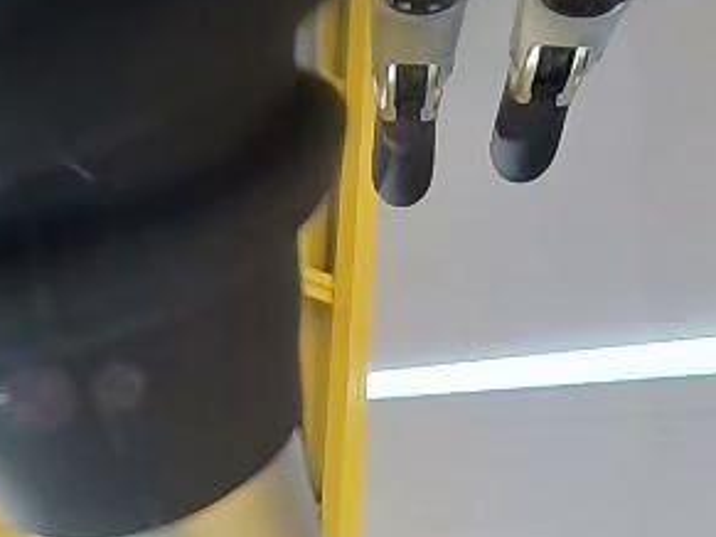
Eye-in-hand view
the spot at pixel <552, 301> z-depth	0.861 metres
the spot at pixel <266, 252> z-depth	0.065 metres
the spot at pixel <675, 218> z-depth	0.785 metres
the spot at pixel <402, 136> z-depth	0.177 metres
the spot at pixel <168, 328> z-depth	0.063 metres
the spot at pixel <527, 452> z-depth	0.839 metres
